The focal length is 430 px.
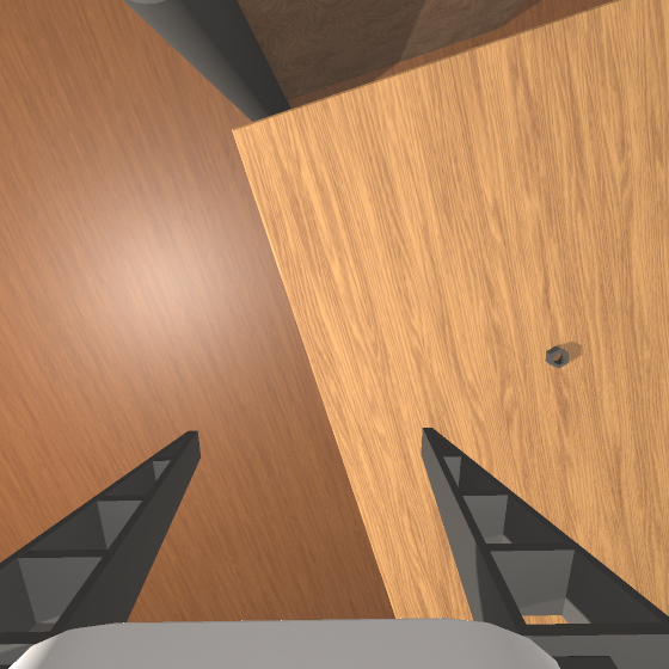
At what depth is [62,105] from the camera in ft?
3.872

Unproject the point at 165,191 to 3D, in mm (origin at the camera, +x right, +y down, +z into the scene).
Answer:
(-489, -413, 1243)

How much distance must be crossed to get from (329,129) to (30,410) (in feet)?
5.044

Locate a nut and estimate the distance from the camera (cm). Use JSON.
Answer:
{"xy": [560, 360], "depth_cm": 45.4}

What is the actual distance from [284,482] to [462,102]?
138.7 cm

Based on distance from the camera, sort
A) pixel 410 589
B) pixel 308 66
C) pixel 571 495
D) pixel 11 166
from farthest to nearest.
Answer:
pixel 11 166 > pixel 308 66 > pixel 410 589 > pixel 571 495

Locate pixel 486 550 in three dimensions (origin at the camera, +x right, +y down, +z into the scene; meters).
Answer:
(0.039, 0.055, 0.110)

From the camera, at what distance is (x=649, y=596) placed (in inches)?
21.70

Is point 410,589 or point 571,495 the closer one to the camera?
point 571,495

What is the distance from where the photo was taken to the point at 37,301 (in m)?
1.343

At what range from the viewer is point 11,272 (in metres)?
1.317

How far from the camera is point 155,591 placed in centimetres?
168.0

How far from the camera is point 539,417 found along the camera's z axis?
478 millimetres

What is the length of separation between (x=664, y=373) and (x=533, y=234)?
0.709ft

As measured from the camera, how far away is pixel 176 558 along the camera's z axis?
5.351 feet

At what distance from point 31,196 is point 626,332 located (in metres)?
1.486

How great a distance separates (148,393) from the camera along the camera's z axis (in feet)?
4.696

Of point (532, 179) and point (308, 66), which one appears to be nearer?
point (532, 179)
